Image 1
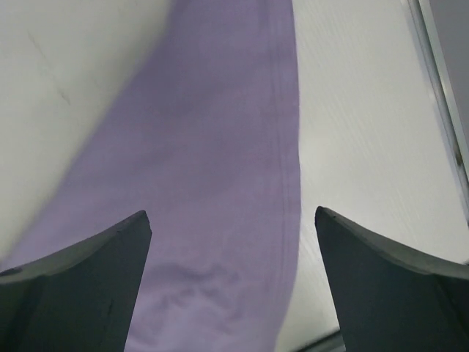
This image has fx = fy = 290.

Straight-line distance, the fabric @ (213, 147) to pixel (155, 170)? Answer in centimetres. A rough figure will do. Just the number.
6

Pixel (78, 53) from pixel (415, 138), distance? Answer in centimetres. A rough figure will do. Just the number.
33

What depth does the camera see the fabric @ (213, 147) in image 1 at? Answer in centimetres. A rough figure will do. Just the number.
28

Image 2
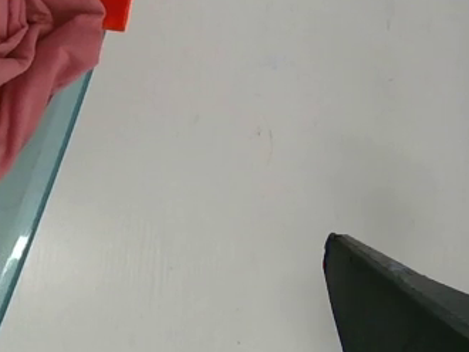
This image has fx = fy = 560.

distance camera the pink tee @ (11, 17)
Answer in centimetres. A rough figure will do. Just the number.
26

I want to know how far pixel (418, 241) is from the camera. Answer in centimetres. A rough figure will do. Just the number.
71

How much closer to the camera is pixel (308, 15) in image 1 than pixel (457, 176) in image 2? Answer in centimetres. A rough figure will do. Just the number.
54

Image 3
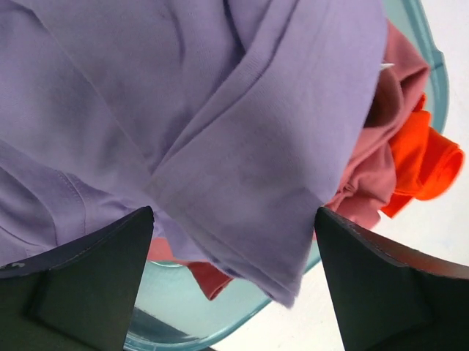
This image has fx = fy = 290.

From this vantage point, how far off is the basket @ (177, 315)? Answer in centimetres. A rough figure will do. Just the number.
32

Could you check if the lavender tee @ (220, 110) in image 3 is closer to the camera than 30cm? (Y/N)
Y

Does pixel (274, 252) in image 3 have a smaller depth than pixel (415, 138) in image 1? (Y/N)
Y

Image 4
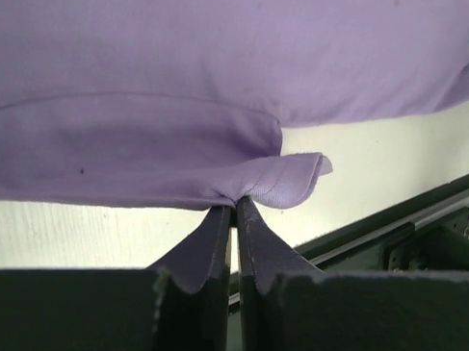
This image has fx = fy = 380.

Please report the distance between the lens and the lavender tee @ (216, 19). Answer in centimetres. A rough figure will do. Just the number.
25

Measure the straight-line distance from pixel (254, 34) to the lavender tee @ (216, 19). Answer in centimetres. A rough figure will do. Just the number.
3

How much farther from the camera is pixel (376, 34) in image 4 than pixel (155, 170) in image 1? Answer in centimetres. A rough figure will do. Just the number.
6

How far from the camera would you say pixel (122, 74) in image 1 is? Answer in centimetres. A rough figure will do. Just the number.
25

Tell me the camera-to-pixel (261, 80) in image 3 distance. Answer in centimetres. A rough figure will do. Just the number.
12

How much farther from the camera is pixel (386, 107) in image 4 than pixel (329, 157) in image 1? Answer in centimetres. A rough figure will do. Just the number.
9

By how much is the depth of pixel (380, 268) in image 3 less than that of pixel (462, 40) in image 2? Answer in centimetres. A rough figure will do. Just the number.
75

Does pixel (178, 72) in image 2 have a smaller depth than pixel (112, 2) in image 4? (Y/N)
N

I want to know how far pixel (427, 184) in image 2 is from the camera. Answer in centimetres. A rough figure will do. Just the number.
73

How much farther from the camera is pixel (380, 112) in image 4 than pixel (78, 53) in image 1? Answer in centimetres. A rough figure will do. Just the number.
14

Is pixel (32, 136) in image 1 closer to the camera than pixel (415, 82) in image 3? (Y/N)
N

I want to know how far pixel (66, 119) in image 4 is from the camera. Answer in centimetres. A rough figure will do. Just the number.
22

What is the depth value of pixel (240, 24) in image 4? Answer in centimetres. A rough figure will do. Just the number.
26

